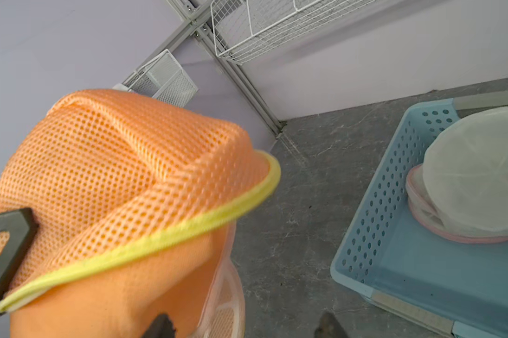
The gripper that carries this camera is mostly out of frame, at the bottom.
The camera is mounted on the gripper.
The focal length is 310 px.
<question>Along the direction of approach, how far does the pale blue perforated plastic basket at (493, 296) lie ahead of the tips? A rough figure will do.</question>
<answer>18 cm ahead.</answer>
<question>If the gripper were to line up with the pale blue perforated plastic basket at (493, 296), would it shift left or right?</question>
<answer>It's right for the pale blue perforated plastic basket at (493, 296).</answer>
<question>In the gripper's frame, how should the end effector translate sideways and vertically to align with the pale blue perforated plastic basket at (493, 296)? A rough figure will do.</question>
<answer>The in-plane displacement from the gripper axis to the pale blue perforated plastic basket at (493, 296) amounts to 27 cm right and 19 cm down.</answer>
